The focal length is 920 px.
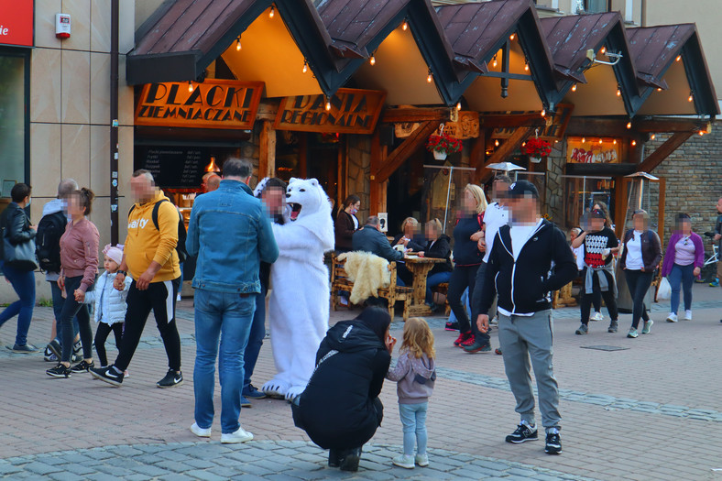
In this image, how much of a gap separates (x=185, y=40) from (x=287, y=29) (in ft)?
5.11

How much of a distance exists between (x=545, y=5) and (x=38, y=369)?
1494cm

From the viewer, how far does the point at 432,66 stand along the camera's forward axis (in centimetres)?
1477

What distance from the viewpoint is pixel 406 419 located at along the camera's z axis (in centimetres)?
571

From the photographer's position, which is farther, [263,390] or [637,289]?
[637,289]

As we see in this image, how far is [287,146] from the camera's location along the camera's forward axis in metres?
16.5

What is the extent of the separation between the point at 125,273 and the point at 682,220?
9.58m

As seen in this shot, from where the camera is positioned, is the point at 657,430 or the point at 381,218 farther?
the point at 381,218

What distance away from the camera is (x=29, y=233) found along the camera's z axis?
939 centimetres

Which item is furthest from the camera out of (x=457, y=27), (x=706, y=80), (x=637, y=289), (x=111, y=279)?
(x=706, y=80)

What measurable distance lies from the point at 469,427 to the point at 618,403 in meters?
1.71

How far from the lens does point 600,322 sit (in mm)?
13766

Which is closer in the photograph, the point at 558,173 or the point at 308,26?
the point at 308,26

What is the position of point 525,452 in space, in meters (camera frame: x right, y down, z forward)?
(1.12, 1.44, 6.27)

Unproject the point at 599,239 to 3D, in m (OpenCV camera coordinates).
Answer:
(3.22, -0.01, 12.45)

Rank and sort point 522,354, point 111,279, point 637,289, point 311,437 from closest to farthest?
point 311,437 → point 522,354 → point 111,279 → point 637,289

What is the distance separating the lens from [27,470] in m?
5.36

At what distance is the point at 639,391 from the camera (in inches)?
335

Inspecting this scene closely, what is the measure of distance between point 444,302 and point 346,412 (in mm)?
8351

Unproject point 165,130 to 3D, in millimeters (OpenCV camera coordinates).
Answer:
(-3010, -1692, 14219)

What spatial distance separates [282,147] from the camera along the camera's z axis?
16.4 m

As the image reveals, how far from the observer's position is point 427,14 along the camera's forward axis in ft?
47.3

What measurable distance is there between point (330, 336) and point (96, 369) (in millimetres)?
2956
